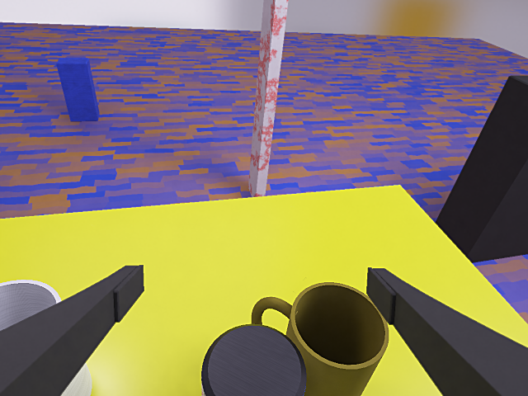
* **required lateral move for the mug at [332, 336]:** Right.
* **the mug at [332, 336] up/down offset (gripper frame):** Down 0.119 meters.
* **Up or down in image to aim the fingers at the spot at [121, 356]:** Down.
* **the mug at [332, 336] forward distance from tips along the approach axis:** 0.164 meters.
